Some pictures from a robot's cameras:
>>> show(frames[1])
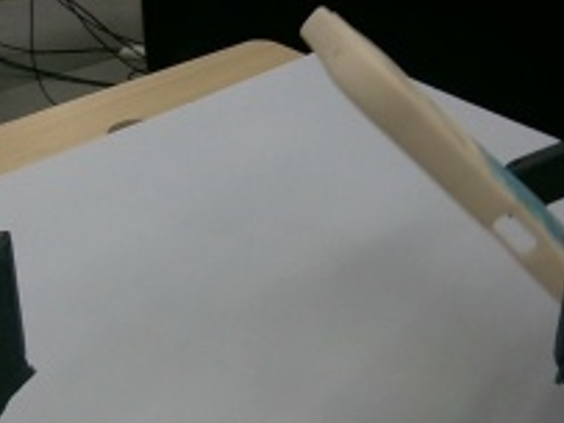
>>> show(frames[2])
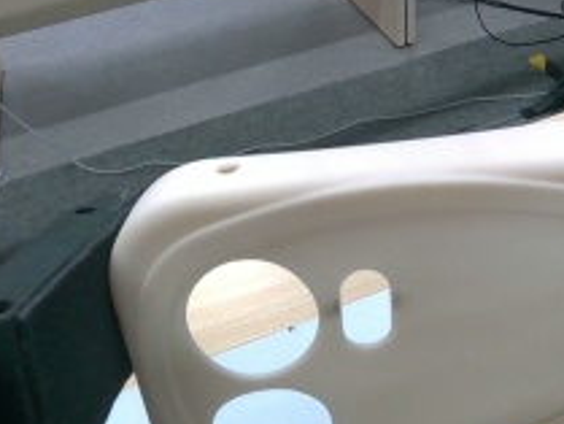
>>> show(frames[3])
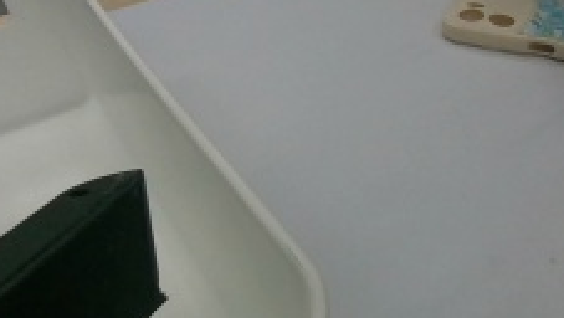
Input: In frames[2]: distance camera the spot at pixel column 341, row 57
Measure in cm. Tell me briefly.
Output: About 171.4 cm from the camera.
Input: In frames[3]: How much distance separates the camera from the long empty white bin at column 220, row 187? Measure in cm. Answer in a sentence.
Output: Its depth is about 14.9 cm.
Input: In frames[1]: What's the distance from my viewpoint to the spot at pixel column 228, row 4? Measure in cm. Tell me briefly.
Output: 146.0 cm.
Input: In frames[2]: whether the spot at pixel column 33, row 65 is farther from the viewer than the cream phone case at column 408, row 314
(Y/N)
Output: Y
